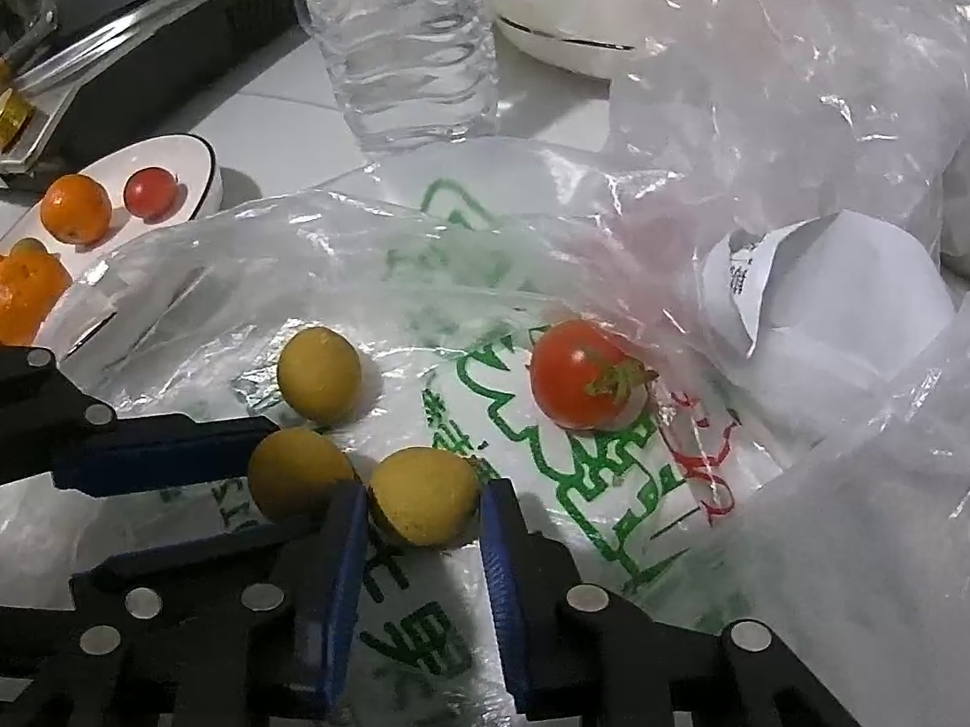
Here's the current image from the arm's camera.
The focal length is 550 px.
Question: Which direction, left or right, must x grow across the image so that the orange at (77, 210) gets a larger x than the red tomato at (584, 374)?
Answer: Left.

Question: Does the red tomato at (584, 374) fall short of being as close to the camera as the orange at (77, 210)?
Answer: No.

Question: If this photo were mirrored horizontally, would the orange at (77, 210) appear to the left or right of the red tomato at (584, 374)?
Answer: Right.

